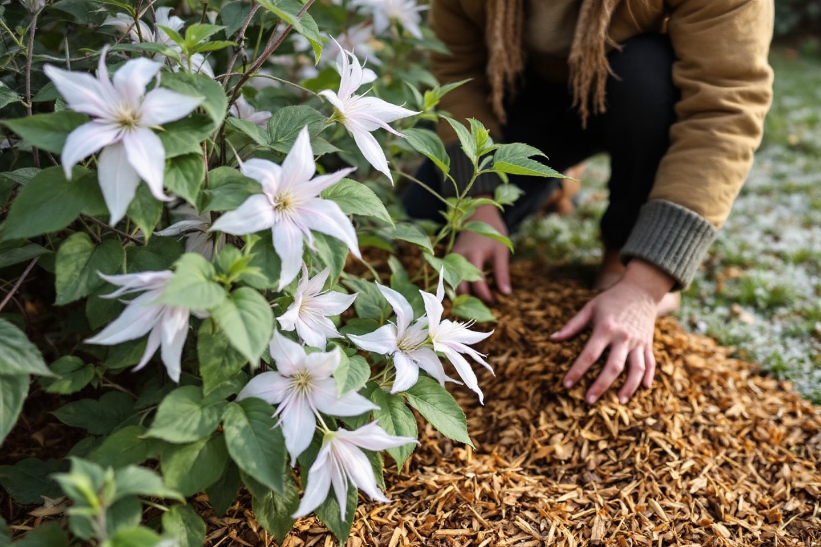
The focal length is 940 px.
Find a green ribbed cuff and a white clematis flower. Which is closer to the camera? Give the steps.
Green ribbed cuff: at (670, 239), depth ~ 112.5 cm
White clematis flower: at (120, 126), depth ~ 76.7 cm
Depths: 76.7 < 112.5
Answer: white clematis flower
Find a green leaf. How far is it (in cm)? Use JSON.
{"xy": [256, 442], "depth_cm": 79.7}
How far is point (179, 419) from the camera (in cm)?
79.3
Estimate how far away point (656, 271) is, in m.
1.150
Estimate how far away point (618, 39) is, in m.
1.235
